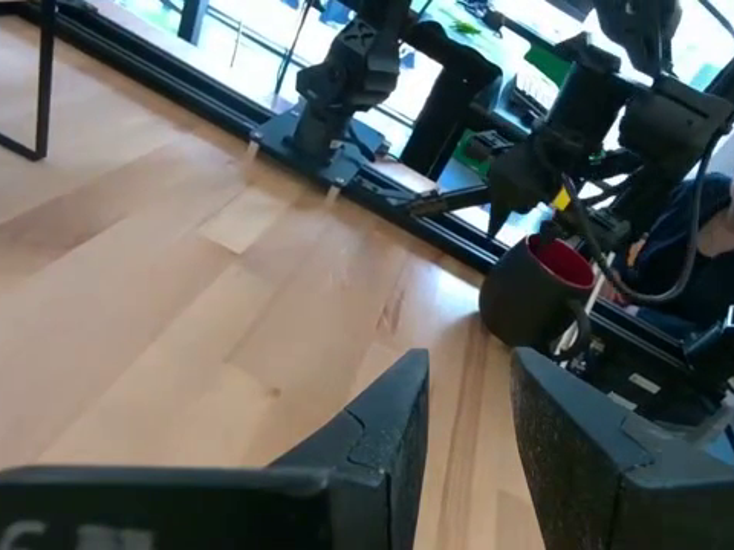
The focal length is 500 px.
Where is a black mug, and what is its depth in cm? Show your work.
Pixel: (537, 284)
Opposite edges: (487, 277), (583, 308)
Size in pixels = sqrt((583 - 487)^2 + (308 - 277)^2) = 101 px
Real size ≈ 10.7 cm
Depth = focal length * real size / size in pixels = 500 * 10.7 / 101 = 53.0 cm
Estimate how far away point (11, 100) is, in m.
0.464
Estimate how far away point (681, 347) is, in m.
0.722
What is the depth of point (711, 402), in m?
0.700
